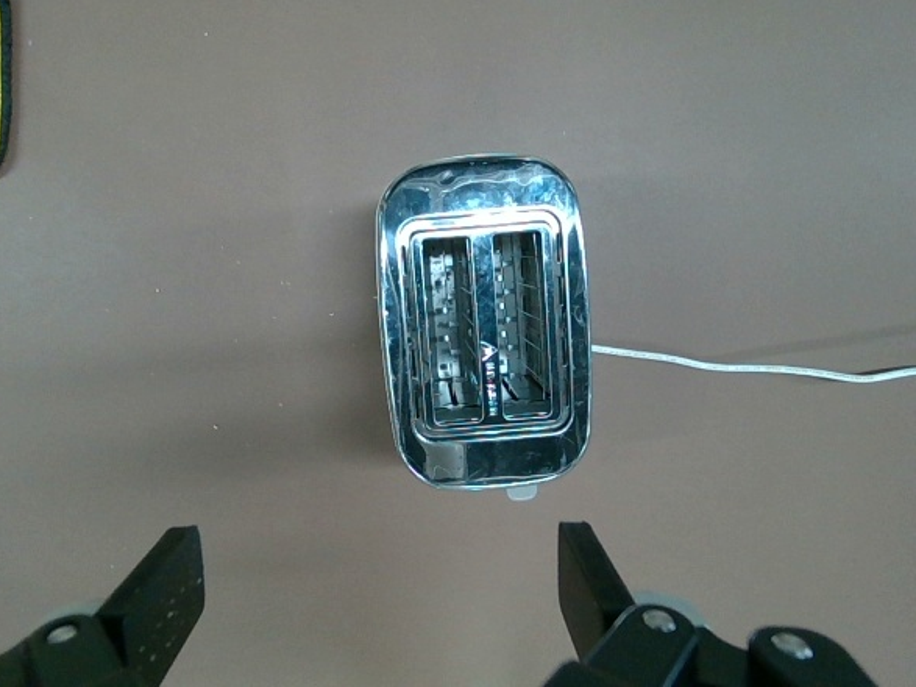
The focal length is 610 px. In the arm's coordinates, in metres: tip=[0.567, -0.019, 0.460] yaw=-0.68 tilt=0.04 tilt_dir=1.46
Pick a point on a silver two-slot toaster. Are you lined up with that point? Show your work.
Silver two-slot toaster: at (487, 344)
Spot straight below the gripper: (410, 363)
Error right in the picture ≈ 0.057 m
Error up in the picture ≈ 0.014 m
Picture right, in the arm's axes = (cos(yaw), sin(yaw)) = (cos(-0.68), sin(-0.68)) = (0.778, -0.629)
Picture up, in the arm's axes = (-sin(yaw), cos(yaw)) = (0.629, 0.778)
Move = error right · picture right + error up · picture up = 0.057 · (0.778, -0.629) + 0.014 · (0.629, 0.778) = (0.053, -0.025) m
Goal = tip + move = (0.567, -0.019) + (0.053, -0.025) = (0.620, -0.044) m
Distance to move = √(0.053² + (-0.025)²) = 0.059 m
Lined up (within 0.02 m)? 0.059 ≥ 0.02, so no
